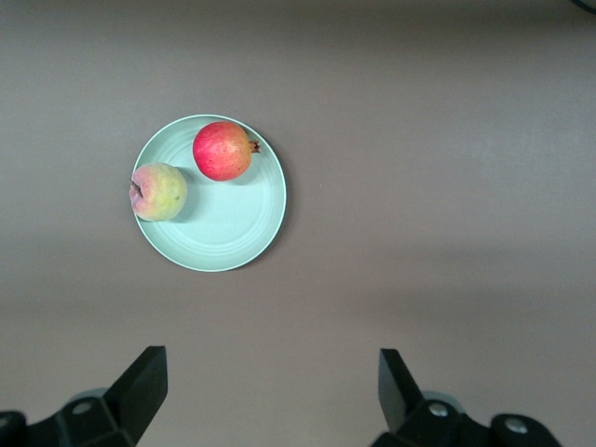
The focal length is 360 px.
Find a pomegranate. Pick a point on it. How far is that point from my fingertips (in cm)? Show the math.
Where the fingertips would meet: at (276, 356), depth ≈ 16.4 cm
Pomegranate: at (222, 148), depth ≈ 46.3 cm
Forward = object depth - fingertip depth = 46.3 - 16.4 = 29.9 cm
Right of the fingertips ≈ -9.0 cm
Down from the fingertips ≈ -15.8 cm
Distance = √(forward² + right² + down²) = √(29.9² + (-9.0)² + (-15.8)²) = 35.0 cm
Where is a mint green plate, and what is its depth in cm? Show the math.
Location: (228, 221)
Edge pixels: (207, 114), (213, 271)
Size in the image = √((213 - 207)² + (271 - 114)²) = 157 px
Real size ≈ 23.2 cm
Depth = focal length · real size / size in the image = 360 · 23.2 / 157 = 53.2 cm
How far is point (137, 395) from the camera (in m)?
0.122
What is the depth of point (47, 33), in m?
0.525
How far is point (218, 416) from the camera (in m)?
0.589
